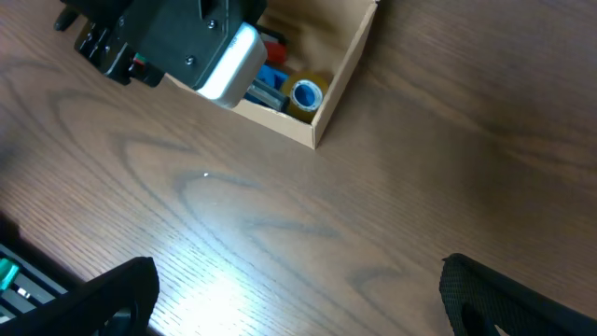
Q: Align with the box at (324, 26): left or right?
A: Right
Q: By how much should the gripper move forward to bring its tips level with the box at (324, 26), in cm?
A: 31.0 cm
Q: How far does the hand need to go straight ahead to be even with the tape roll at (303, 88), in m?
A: 0.270 m
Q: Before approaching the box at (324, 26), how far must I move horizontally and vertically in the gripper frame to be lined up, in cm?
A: Right: 3.0 cm, up: 7.4 cm
